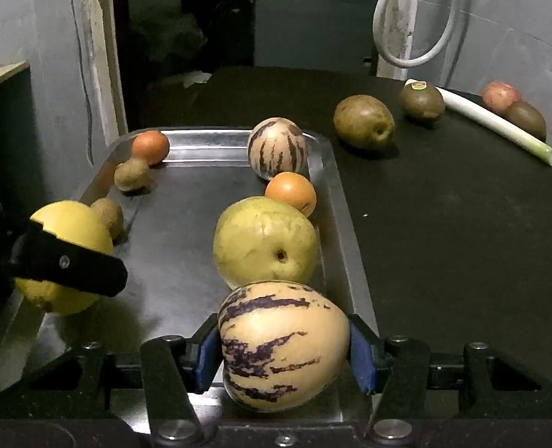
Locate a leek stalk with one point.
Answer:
(498,124)

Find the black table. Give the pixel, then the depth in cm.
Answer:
(478, 240), 25.6 cm

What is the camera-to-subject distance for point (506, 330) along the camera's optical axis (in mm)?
191

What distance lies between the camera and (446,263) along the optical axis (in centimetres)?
23.6

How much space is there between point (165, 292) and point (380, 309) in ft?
0.42

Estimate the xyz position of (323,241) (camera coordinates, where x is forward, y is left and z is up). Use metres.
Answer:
(0.246, -0.032, -0.012)

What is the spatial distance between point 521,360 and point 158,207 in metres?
0.28

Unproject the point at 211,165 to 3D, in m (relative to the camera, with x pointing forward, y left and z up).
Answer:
(0.324, 0.057, 0.052)

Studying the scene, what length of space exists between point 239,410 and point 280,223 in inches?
3.56

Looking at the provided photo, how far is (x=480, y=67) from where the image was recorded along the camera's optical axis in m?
0.59

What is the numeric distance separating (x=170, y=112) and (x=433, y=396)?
6.014ft

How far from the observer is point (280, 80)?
1.715 ft

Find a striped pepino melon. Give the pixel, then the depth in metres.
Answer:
(284, 346), 0.110 metres

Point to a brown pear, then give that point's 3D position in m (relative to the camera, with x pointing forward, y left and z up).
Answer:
(362, 121), at (0.322, -0.079, 0.094)

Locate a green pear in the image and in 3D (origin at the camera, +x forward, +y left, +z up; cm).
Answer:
[263,242], at (17.2, 0.6, -0.9)

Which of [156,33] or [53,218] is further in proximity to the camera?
[156,33]

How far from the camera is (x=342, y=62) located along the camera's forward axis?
1168 mm

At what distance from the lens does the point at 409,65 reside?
700 mm

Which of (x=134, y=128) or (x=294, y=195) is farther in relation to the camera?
(x=134, y=128)

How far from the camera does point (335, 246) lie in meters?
0.23

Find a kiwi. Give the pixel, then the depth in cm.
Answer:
[421,103], 39.9 cm

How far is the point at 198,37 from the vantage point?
61.34 inches

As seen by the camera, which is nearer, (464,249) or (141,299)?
(141,299)
